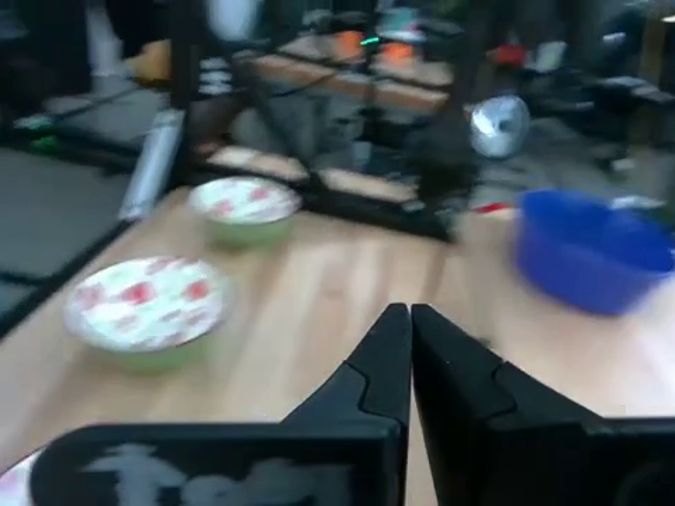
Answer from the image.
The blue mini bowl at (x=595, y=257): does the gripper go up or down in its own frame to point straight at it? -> To aim directly at the blue mini bowl at (x=595, y=257), the end effector must shift, in its own frame, down.
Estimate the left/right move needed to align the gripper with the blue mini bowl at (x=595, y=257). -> The left-right offset of the blue mini bowl with respect to the end effector is 12.4 cm to the right.
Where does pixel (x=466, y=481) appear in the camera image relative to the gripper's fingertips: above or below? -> Pixel (x=466, y=481) appears below the gripper's fingertips in the camera image.
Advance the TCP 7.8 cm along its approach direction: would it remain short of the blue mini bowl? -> Yes.
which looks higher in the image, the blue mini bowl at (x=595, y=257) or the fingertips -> In the image, the blue mini bowl at (x=595, y=257) appears higher than the fingertips.
